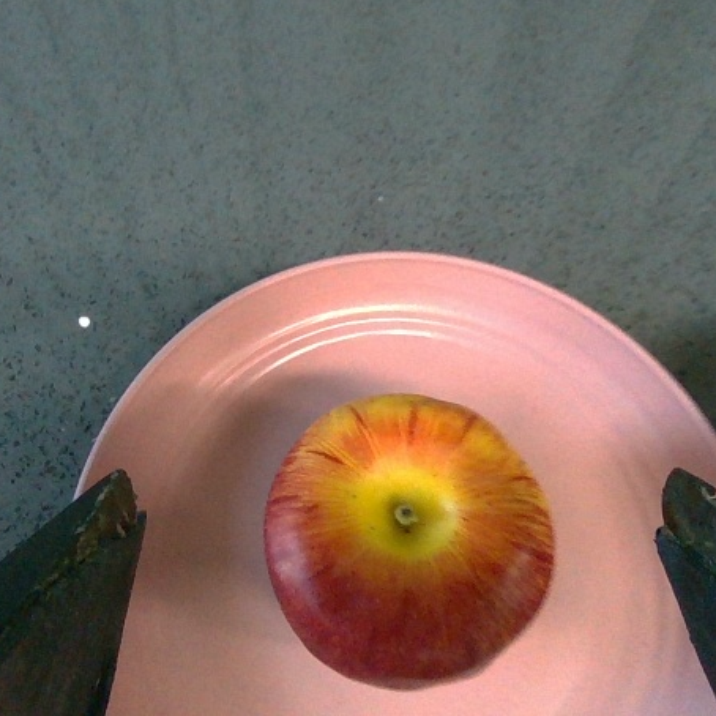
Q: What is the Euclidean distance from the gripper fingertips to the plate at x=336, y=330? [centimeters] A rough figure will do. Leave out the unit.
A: 13
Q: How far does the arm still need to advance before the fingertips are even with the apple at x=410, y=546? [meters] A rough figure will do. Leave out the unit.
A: 0.02
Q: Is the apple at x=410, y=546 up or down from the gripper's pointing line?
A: down
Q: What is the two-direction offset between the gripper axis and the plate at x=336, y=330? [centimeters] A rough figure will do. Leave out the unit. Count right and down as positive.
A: (-1, 4)
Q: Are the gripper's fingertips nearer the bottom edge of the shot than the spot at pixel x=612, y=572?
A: no
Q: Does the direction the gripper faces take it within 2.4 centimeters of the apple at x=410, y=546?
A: no
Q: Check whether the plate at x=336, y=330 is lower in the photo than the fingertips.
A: no
